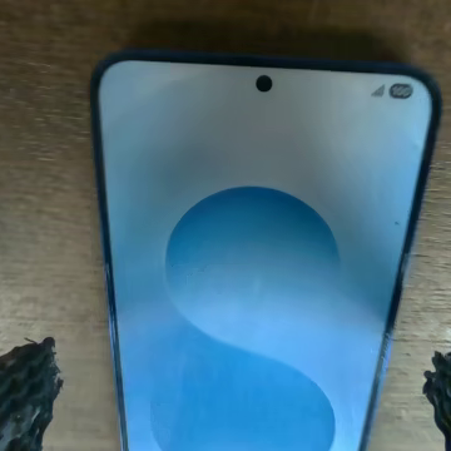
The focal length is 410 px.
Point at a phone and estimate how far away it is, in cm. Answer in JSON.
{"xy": [263, 152], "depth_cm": 9.2}
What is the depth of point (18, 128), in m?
0.102
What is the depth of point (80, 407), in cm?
13.5
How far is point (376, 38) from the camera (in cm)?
9.2
